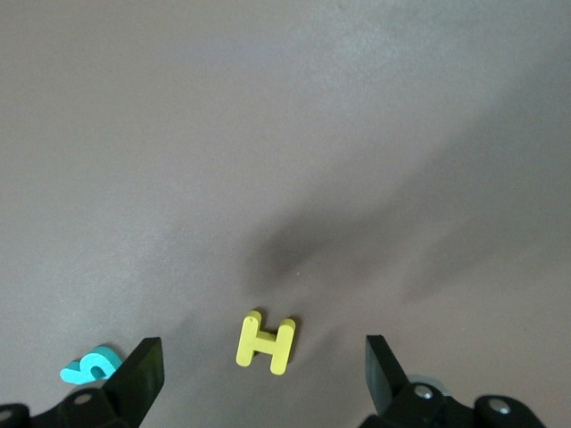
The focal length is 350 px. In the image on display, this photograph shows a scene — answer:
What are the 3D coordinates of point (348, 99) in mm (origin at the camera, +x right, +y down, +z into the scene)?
(31, -60, 177)

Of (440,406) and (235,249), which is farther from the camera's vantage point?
(235,249)

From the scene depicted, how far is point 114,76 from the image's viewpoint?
0.610ft

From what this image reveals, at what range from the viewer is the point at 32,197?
0.662 ft

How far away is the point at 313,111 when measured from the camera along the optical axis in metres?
0.180

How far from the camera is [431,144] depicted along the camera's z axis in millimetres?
177

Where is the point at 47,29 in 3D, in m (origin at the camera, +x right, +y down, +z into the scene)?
(-0.130, -0.101, 0.186)

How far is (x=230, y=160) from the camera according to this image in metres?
0.187

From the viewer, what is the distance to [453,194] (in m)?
0.180

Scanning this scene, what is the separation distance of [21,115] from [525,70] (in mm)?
270

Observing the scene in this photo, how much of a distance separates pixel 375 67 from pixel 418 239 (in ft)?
0.303

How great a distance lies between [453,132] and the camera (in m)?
0.175

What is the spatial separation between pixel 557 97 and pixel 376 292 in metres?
0.133

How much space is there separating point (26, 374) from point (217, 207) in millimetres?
172

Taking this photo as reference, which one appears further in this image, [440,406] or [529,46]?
[529,46]

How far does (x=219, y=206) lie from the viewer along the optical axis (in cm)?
19.2

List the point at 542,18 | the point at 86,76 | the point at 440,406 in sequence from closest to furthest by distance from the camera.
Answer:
the point at 440,406
the point at 542,18
the point at 86,76
